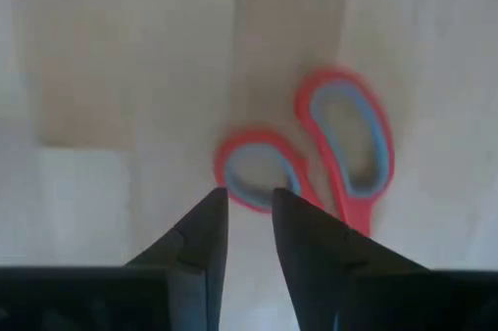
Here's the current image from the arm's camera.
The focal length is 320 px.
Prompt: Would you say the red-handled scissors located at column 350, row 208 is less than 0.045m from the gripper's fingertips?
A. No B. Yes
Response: A. No

